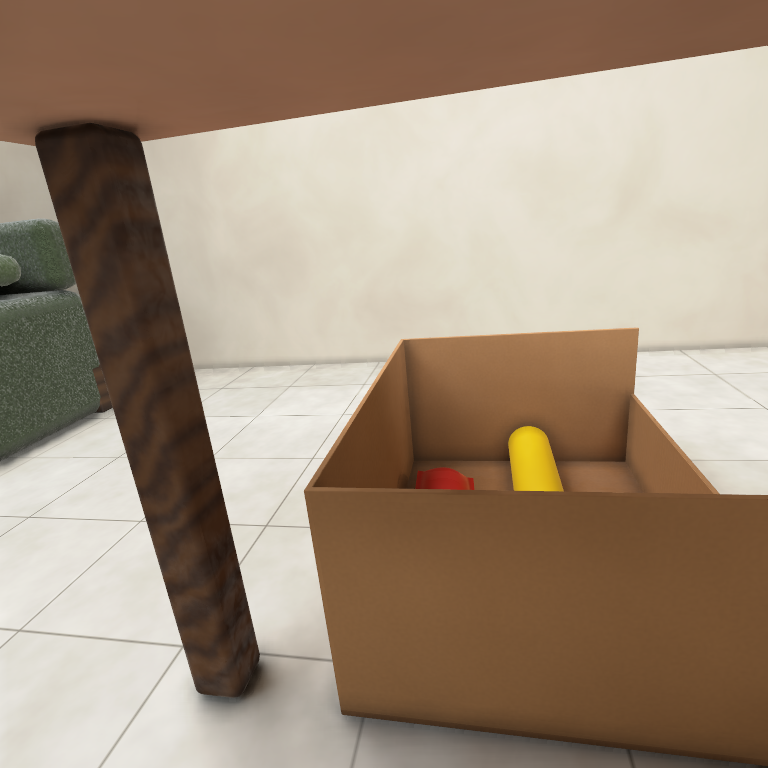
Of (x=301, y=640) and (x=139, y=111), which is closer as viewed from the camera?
(x=139, y=111)

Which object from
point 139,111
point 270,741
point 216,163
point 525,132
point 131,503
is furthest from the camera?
point 216,163

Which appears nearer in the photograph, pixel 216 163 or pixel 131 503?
pixel 131 503

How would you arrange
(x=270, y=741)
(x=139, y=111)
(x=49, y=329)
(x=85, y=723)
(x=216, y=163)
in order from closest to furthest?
(x=139, y=111) < (x=270, y=741) < (x=85, y=723) < (x=49, y=329) < (x=216, y=163)

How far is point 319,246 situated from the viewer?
198.9cm

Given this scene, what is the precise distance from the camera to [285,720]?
594 millimetres

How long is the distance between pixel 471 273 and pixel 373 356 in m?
0.55

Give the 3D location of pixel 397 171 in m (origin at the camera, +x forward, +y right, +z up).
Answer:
(1.837, 0.052, 0.818)

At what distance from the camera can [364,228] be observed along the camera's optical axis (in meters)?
1.93

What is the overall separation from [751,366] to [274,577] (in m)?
1.68

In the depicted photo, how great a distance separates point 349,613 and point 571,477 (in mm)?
676

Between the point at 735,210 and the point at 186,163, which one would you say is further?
the point at 186,163

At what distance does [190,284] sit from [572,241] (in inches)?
64.02

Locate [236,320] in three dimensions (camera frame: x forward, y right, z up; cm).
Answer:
(217.1, -67.1, 28.9)

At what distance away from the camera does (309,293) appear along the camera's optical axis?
2.06 meters

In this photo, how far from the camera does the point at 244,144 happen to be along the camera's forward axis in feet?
6.27

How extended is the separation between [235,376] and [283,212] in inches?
28.70

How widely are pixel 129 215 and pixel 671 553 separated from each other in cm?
59.3

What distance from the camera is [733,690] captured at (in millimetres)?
474

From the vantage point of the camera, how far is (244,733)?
583 millimetres

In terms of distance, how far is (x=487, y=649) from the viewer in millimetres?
515

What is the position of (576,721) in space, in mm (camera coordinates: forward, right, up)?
(525, 212, -371)

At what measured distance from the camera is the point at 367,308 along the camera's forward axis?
2.04 m
